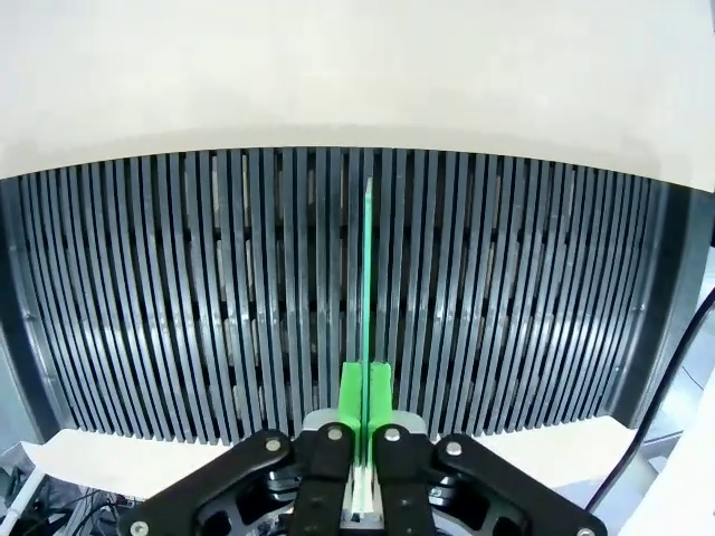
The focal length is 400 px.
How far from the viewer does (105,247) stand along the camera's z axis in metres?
0.185

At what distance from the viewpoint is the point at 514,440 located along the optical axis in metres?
0.279

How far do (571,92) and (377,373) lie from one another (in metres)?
0.201

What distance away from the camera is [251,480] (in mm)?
88

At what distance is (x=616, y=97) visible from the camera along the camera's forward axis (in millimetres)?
202

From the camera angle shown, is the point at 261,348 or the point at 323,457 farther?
the point at 261,348

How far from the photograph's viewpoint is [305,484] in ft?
0.277

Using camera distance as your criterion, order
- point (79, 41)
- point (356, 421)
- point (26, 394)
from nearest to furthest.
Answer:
1. point (356, 421)
2. point (79, 41)
3. point (26, 394)

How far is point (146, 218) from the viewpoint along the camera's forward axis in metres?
0.183

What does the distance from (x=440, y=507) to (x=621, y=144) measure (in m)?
0.243

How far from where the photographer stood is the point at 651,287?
0.218 meters

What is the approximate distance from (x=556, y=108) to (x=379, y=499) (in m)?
0.225

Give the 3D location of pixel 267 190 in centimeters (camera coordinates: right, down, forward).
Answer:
(-4.3, -4.2, 18.6)

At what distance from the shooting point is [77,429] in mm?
220

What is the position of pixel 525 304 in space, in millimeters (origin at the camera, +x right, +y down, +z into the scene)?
(97, 15, 217)

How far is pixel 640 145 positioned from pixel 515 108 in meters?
0.104

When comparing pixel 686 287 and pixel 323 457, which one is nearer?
pixel 323 457
